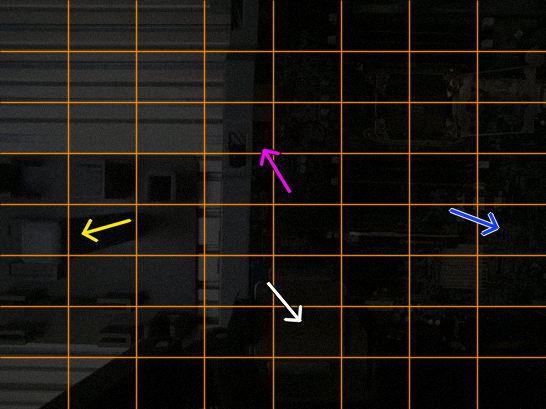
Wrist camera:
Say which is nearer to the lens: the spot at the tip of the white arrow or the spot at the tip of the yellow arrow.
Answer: The spot at the tip of the white arrow.
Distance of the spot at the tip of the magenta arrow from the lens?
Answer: 32.7 cm.
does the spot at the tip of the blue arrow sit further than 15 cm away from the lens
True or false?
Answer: True.
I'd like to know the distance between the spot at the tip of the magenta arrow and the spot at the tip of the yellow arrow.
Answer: 17.2 cm.
